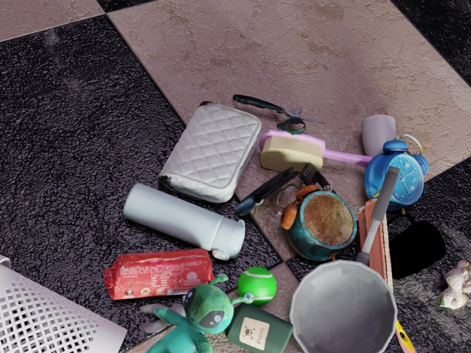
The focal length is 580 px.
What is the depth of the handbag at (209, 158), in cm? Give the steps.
Opposite edges: (233, 108), (190, 196)
True size across the line of sight ≈ 18.3 cm
Size in the image = √((233 − 190)² + (196 − 108)²) = 98 px
Distance from the camera = focal length × true size ÷ size in the image = 580 × 18.3 ÷ 98 = 108.3 cm
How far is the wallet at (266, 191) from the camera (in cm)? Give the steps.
Opposite edges: (235, 213), (293, 169)
True size across the line of sight ≈ 13.3 cm
Size in the image = √((293 − 235)² + (213 − 169)²) = 73 px
Distance from the camera = focal length × true size ÷ size in the image = 580 × 13.3 ÷ 73 = 105.7 cm
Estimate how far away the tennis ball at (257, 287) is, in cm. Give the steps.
Opposite edges: (236, 286), (276, 286)
True size across the line of sight ≈ 6.7 cm
Size in the image = 276 − 236 = 40 px
Distance from the camera = focal length × true size ÷ size in the image = 580 × 6.7 ÷ 40 = 97.2 cm
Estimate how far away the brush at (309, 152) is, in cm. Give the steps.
Opposite edges: (259, 147), (367, 165)
True size across the line of sight ≈ 21.1 cm
Size in the image = √((367 − 259)² + (165 − 147)²) = 109 px
Distance from the camera = focal length × true size ÷ size in the image = 580 × 21.1 ÷ 109 = 112.3 cm
